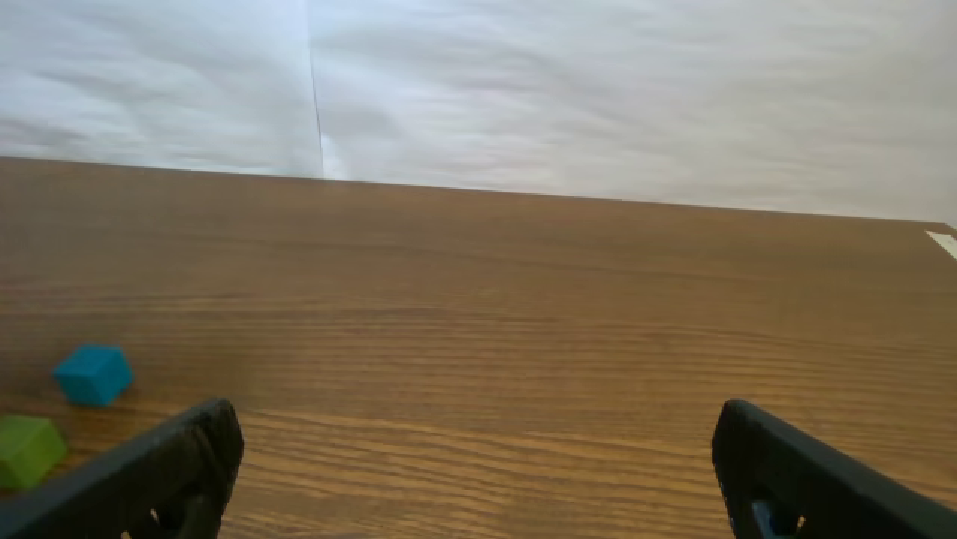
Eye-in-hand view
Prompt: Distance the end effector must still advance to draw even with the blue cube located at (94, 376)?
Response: Approx. 15.9 cm.

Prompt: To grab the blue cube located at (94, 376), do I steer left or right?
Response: Left.

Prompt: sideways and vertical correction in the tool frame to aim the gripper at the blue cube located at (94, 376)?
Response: 24.1 cm to the left, 12.5 cm down.

